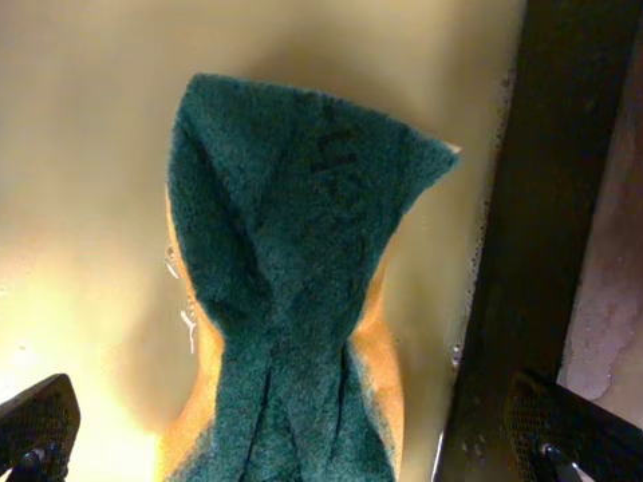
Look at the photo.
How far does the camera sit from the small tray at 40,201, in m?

0.128

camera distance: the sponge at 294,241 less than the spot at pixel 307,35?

Yes

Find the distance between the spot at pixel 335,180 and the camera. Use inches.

3.9

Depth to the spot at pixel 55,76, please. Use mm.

126

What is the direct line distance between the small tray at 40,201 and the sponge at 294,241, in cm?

8.6

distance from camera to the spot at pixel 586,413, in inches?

3.1

